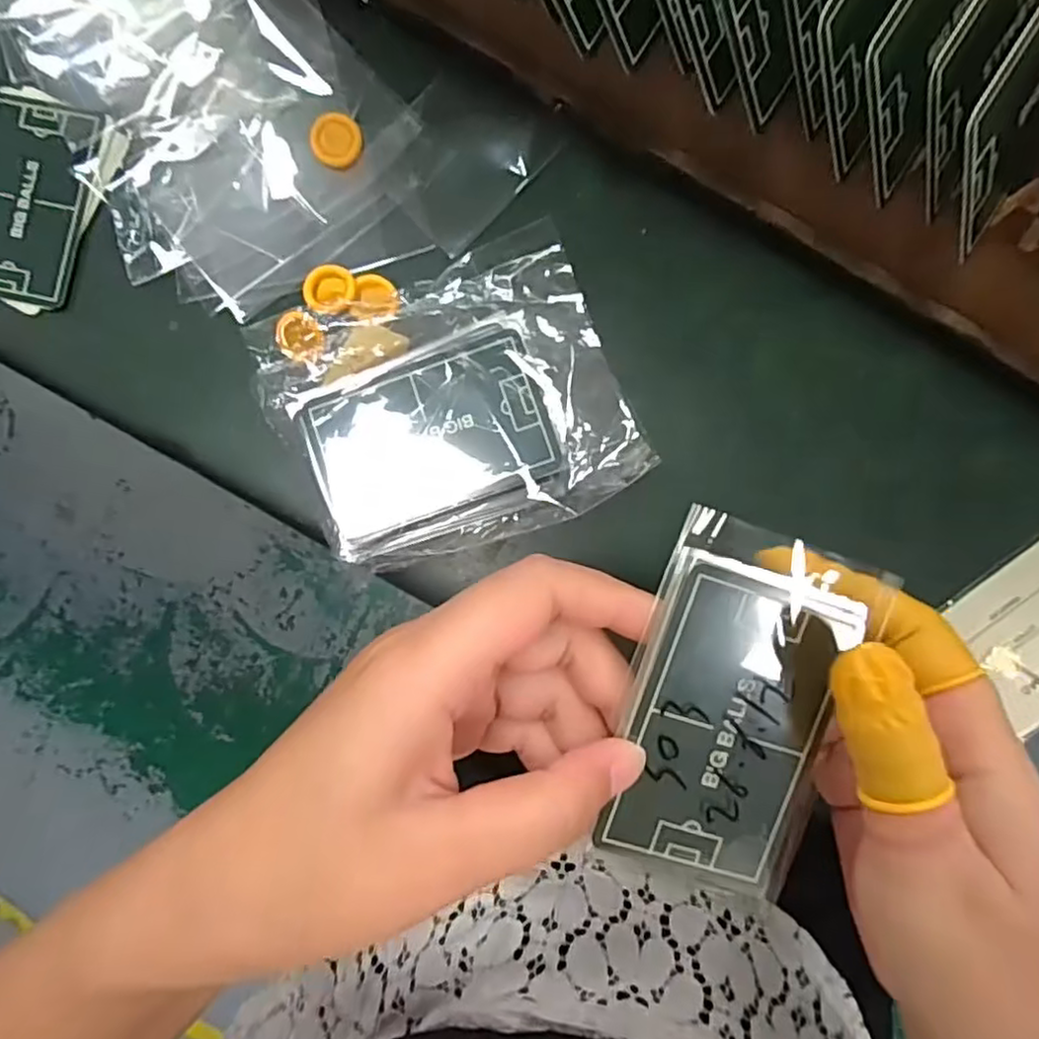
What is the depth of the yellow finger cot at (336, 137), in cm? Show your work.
Endpoints: (337, 112), (337, 170)
True span ~ 2.4 cm
Span in the image = 170 - 112 = 58 px
Focal length ~ 670 px
Distance from the camera = focal length * true span / span in the image = 670 * 2.4 / 58 = 27.7 cm
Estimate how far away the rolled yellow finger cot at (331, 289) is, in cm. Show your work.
Endpoints: (301, 289), (355, 289)
True span ~ 2.1 cm
Span in the image = 355 - 301 = 54 px
Distance from the camera = focal length * true span / span in the image = 670 * 2.1 / 54 = 26.1 cm
